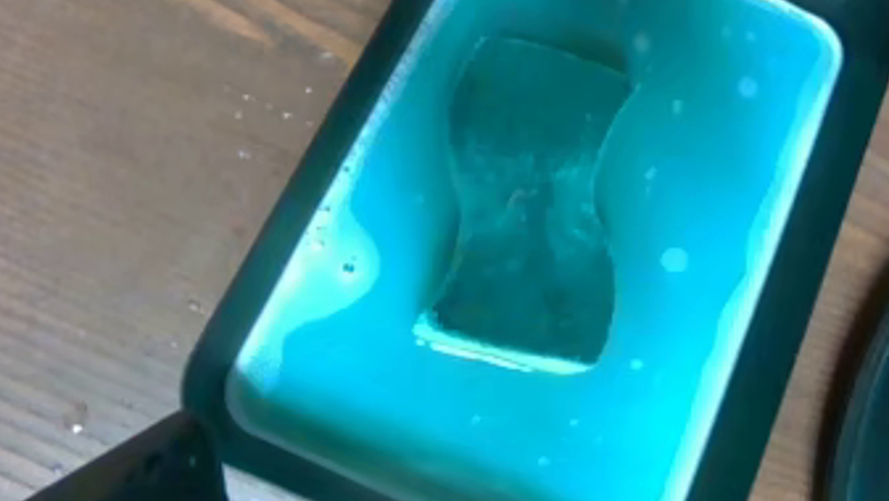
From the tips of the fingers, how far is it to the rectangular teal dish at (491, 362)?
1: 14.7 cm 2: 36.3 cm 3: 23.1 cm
3
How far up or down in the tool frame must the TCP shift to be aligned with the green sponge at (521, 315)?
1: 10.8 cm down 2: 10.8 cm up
1
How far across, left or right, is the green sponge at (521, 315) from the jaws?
1.5 cm left
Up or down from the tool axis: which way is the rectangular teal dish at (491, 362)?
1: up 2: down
2
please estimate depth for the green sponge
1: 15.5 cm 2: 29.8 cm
2
